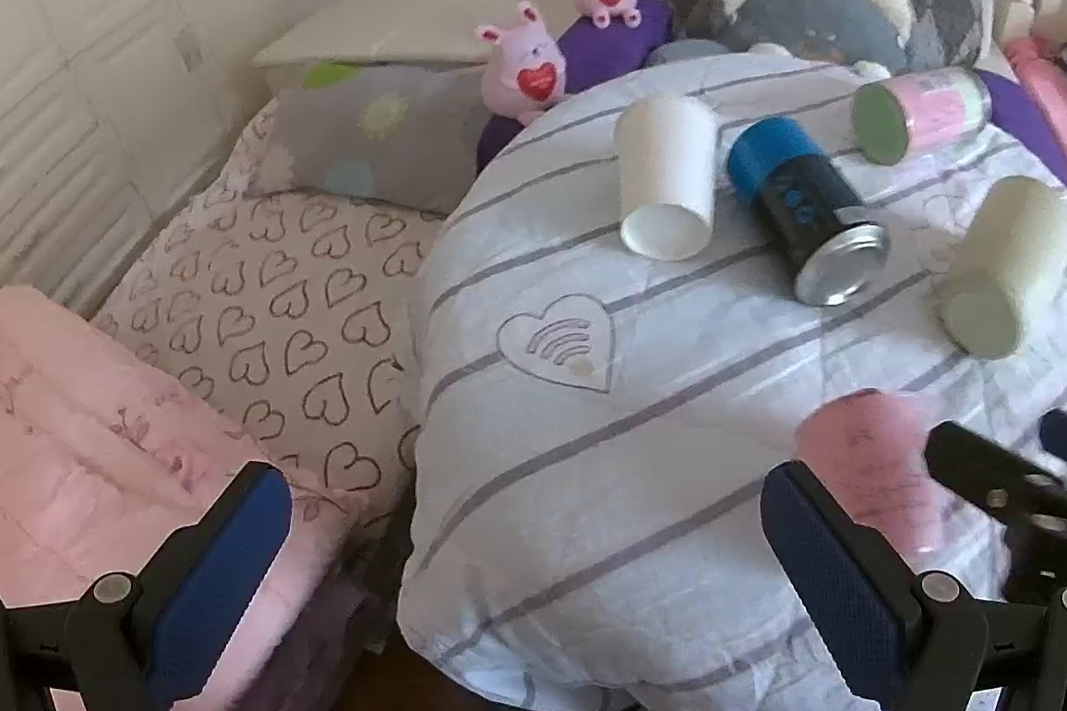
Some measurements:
[request] Before the grasp: does the white paper cup at pixel (x=665, y=135) fit within a 1.6 inches grip aperture? Return a boolean.
[reply] false
[request] Tell me which of the white paper cup at pixel (x=665, y=135) and the blue can is more distant from the lens.
[reply] the white paper cup
[request] How far apart, point to point, are the white paper cup at pixel (x=665, y=135) and the grey cat cushion at pixel (x=855, y=18)?
[reply] 29.9 inches
